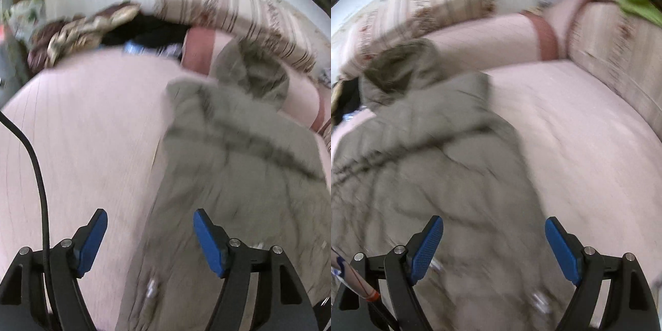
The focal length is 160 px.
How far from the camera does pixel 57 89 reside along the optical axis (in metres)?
0.320

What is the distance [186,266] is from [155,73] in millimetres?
477

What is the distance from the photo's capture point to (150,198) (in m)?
0.208

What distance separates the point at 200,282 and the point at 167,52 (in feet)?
2.262

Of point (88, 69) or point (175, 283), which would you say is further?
point (88, 69)

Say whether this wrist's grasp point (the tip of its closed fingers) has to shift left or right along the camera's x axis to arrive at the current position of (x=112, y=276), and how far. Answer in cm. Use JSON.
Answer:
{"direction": "left", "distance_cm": 4.7}

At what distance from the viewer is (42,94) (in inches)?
11.97

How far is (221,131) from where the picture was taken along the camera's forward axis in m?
0.243

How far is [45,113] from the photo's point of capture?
10.48 inches

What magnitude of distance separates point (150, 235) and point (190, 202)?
0.060 metres

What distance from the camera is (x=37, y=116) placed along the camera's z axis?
25.9 cm

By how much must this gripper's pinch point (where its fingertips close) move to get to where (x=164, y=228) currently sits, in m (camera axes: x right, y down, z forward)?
(0.012, 0.028, 0.028)

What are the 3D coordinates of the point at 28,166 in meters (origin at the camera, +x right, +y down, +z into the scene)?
(-0.233, 0.000, 0.192)

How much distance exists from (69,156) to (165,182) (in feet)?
0.537

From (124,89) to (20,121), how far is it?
277 mm

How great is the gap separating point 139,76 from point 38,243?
448 millimetres

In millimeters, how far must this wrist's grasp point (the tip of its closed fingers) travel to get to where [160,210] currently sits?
37

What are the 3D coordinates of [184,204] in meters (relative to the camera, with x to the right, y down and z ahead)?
(0.022, 0.044, 0.173)

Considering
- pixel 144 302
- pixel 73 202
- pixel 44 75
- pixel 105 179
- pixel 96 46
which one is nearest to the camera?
pixel 144 302

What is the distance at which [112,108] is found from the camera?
0.975 ft

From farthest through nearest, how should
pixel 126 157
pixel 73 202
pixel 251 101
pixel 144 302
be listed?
pixel 251 101, pixel 126 157, pixel 73 202, pixel 144 302

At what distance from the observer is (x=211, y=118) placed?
0.823 ft

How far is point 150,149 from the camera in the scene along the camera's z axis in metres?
0.254

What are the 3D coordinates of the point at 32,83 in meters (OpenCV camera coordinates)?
(-0.451, -0.297, 0.340)

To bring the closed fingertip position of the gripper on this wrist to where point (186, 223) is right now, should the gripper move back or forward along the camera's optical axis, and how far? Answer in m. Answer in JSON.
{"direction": "forward", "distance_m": 0.035}

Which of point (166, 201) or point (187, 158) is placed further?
point (187, 158)

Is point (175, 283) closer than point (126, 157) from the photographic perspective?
Yes
